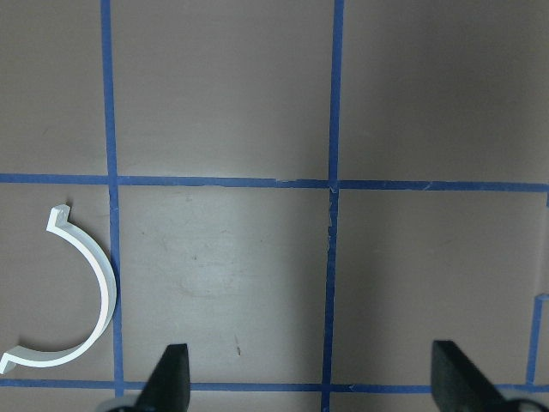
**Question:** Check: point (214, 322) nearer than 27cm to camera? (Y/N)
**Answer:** N

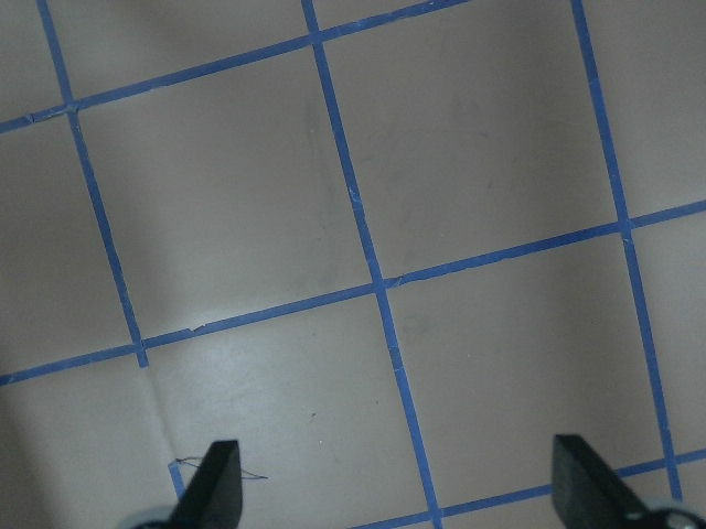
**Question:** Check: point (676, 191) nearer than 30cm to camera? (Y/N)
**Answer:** N

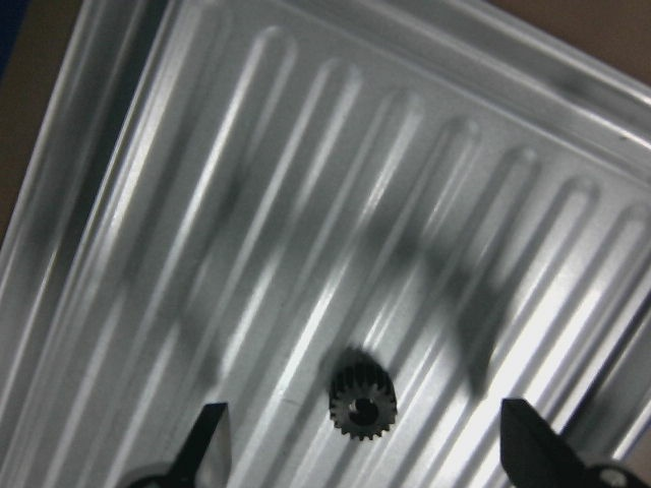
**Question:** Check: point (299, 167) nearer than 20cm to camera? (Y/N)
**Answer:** Y

